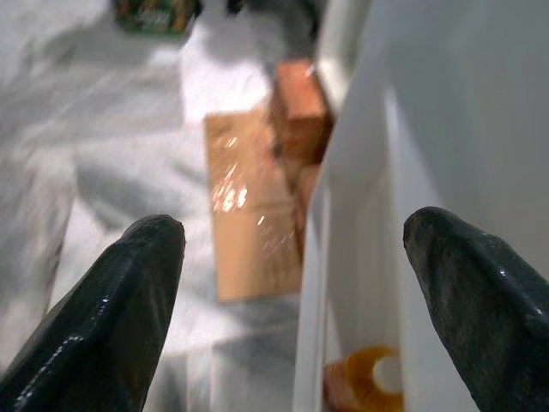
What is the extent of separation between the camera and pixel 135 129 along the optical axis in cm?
102.7

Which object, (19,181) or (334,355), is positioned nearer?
(334,355)

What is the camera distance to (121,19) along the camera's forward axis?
1.189 metres

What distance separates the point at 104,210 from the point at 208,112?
425 millimetres

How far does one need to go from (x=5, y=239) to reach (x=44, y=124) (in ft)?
1.201

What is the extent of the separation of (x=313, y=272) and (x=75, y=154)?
0.799 metres

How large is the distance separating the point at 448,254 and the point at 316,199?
1.558 ft

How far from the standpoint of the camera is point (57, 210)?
0.886 m

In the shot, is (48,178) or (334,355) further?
(48,178)

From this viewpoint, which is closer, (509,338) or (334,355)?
(509,338)

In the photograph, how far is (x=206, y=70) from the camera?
46.33 inches

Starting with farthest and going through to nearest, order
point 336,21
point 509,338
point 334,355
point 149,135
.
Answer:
point 149,135
point 336,21
point 334,355
point 509,338

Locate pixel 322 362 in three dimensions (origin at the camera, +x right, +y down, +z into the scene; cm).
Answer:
(5.4, 18.1, 38.6)

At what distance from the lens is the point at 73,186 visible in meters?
0.920

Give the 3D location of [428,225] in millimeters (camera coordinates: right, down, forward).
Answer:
(40, 6, 89)

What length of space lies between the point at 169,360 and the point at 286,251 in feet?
1.166

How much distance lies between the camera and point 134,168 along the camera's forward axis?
3.136 feet

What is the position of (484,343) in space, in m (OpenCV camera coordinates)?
(0.042, 0.028, 0.068)

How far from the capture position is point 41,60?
1164 mm

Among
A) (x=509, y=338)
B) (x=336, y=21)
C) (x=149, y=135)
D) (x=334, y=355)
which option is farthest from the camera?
(x=149, y=135)

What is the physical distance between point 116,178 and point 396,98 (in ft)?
2.781

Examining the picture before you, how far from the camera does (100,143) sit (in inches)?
39.07

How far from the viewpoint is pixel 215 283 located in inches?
32.07
